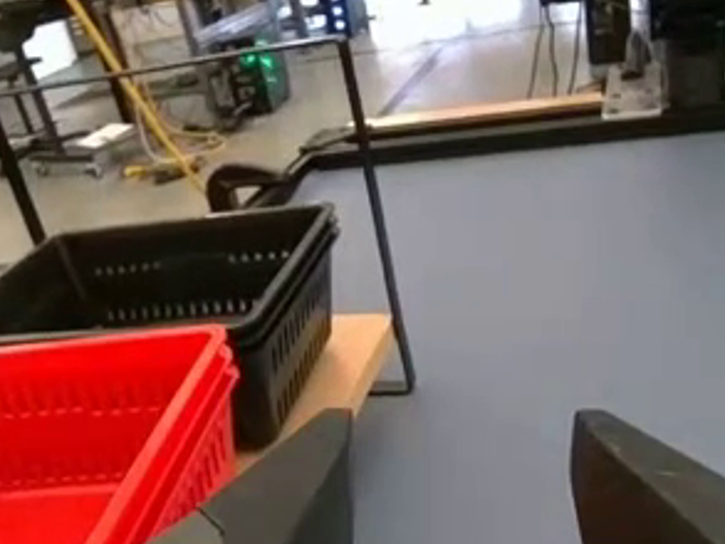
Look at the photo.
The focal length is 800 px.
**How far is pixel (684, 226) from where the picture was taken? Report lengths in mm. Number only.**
526

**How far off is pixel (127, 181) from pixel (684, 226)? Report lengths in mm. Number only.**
3609

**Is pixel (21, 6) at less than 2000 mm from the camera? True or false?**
False.

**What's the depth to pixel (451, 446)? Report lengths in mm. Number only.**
370

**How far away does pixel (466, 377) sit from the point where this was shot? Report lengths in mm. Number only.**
420

